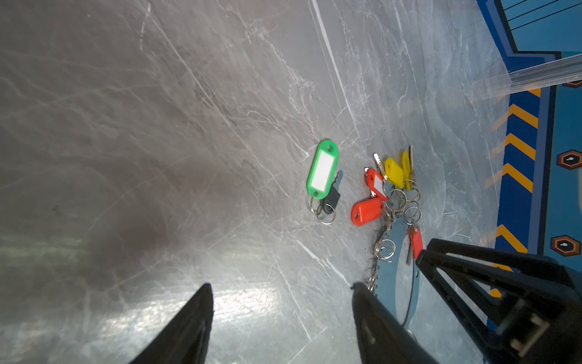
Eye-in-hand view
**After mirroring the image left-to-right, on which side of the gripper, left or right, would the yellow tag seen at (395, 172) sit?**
left

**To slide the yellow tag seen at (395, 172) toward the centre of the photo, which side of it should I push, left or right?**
right

